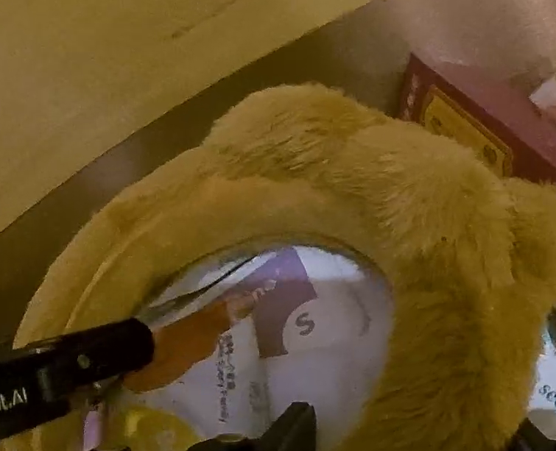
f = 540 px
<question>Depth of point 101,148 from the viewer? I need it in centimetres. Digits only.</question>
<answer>33.1</answer>
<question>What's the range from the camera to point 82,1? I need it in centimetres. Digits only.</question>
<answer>27.7</answer>
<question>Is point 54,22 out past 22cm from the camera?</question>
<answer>Yes</answer>
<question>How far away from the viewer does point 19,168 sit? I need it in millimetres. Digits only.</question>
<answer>333</answer>
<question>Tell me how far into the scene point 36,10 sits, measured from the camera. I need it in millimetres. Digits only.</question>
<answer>277</answer>
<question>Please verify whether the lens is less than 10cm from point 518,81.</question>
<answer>No</answer>
